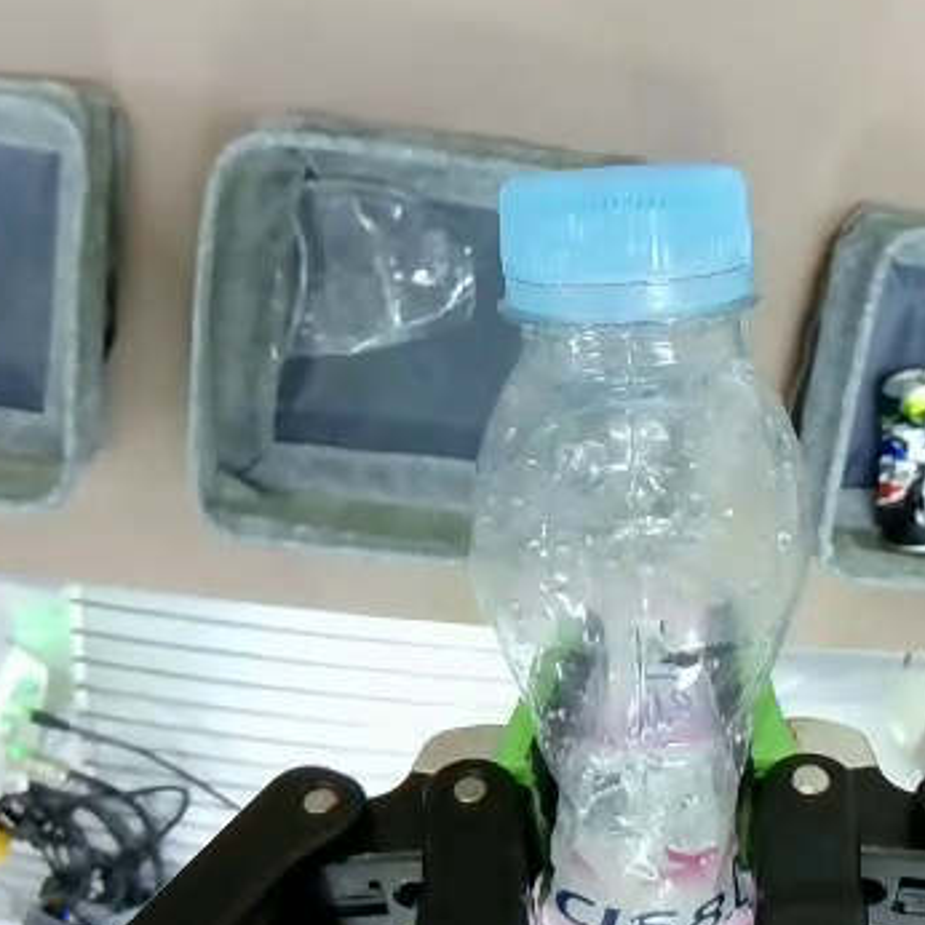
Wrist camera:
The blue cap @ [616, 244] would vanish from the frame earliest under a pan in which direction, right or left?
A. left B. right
A.
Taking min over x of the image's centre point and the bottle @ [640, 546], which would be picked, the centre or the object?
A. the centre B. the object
A.
